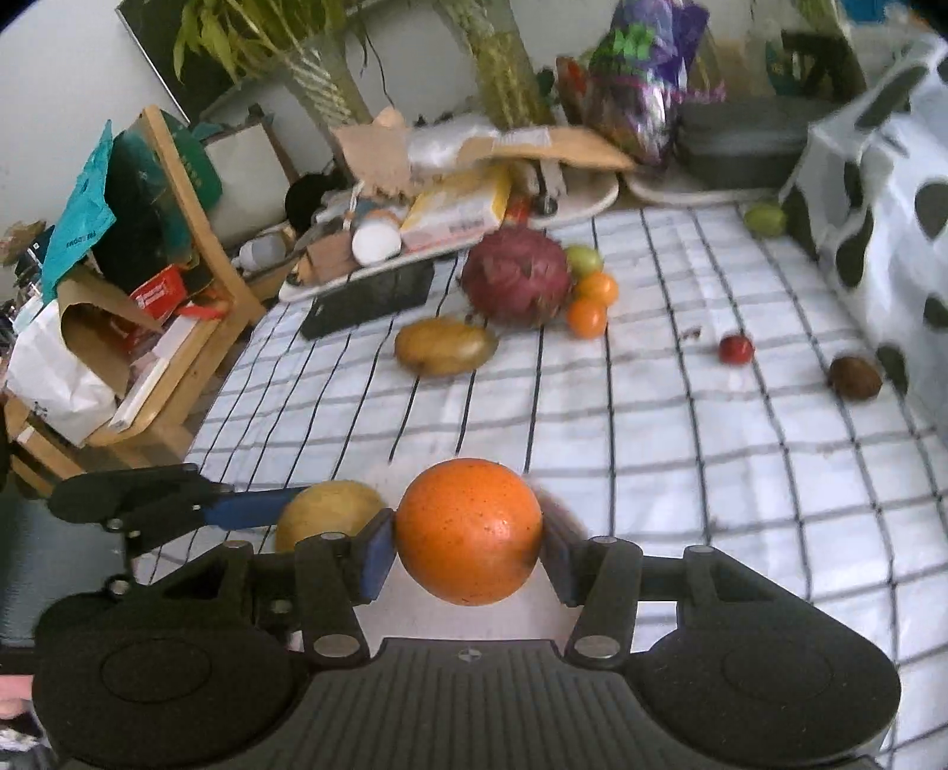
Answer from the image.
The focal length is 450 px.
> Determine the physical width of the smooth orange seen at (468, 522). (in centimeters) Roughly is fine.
around 4 centimeters
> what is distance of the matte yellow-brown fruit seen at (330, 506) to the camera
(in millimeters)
around 184 millimeters
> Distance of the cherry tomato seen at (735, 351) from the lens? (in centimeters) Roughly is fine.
around 22 centimeters
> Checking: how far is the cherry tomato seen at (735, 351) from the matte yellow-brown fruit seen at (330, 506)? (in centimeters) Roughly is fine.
around 23 centimeters
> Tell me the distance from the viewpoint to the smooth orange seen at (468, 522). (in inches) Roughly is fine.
around 4 inches
